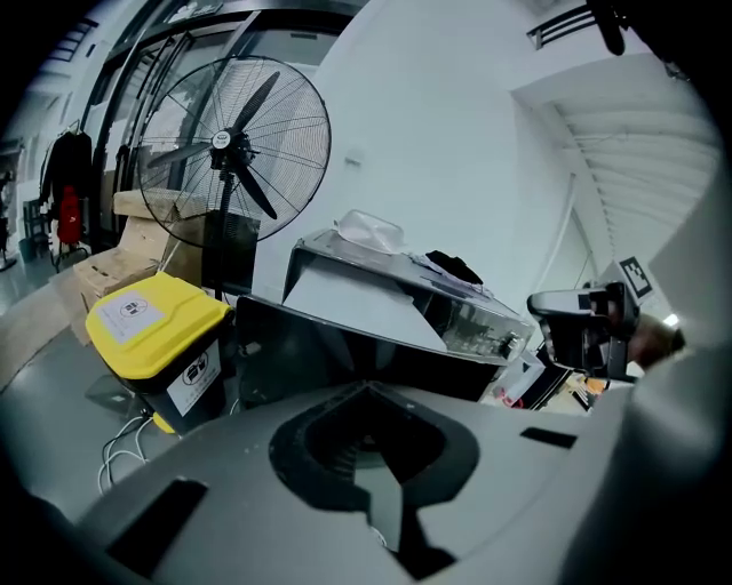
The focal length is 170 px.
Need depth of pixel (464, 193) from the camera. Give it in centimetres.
I'd estimate 91.4 cm.

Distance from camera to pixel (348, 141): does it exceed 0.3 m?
Yes.

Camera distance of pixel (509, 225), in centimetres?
105.3 cm from the camera.

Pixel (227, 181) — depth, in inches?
The camera is 20.3 in from pixel (227, 181).

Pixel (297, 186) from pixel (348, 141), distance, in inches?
It's about 17.0 in.

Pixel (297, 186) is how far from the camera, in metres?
0.596 m from the camera.

